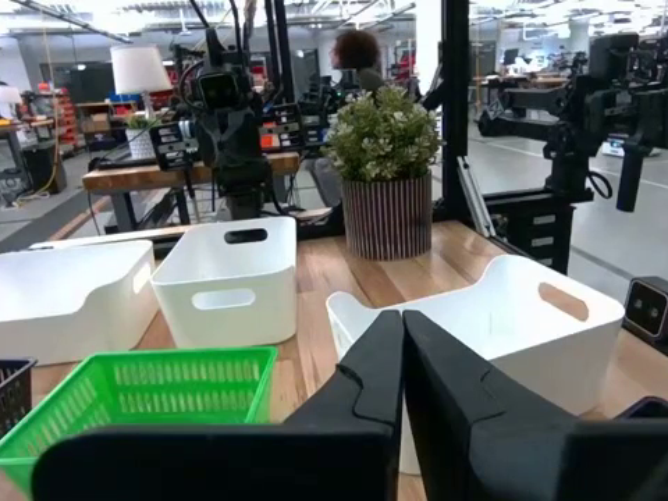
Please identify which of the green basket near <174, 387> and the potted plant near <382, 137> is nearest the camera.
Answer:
The green basket
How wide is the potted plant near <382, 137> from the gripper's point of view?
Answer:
~133 millimetres
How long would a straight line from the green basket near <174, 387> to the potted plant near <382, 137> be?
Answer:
~394 millimetres
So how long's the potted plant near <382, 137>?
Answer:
~241 millimetres
